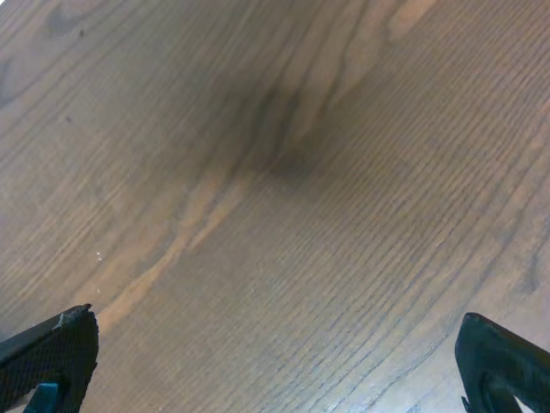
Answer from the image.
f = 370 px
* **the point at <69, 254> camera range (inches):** 12.4
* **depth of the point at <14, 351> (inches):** 2.7
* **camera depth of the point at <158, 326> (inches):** 11.2
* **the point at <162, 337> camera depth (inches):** 11.1
